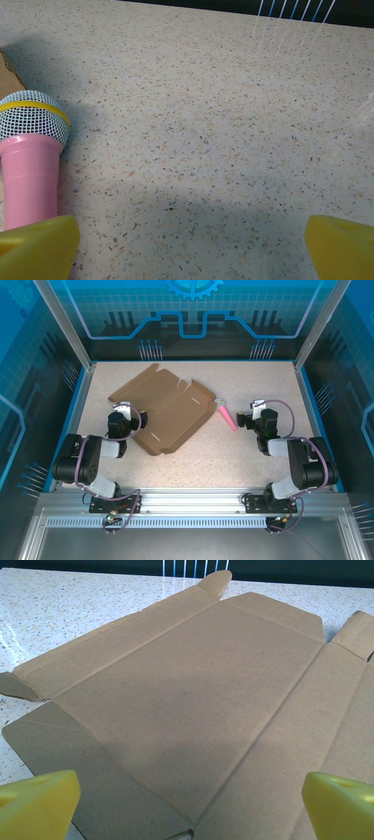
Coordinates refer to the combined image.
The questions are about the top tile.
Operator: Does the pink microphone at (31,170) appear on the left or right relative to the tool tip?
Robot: left
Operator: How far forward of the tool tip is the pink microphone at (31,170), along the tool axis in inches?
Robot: 2.2
